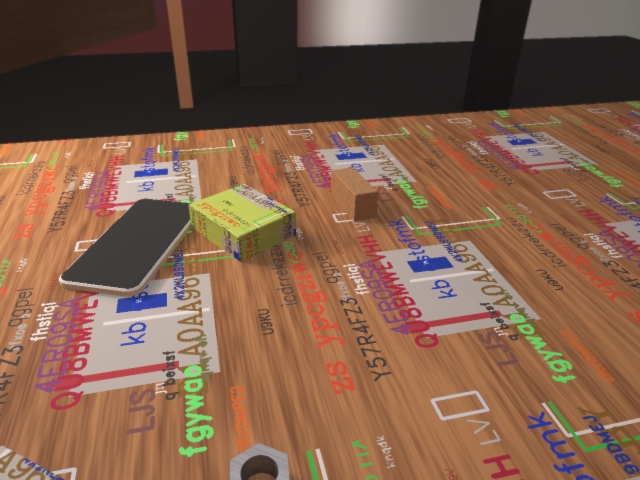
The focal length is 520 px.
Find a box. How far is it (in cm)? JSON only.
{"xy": [242, 221], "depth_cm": 49.0}
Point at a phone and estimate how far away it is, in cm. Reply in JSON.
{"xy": [130, 249], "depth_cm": 48.3}
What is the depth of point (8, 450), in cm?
27.9
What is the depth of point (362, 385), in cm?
36.0
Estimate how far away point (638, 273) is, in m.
0.48
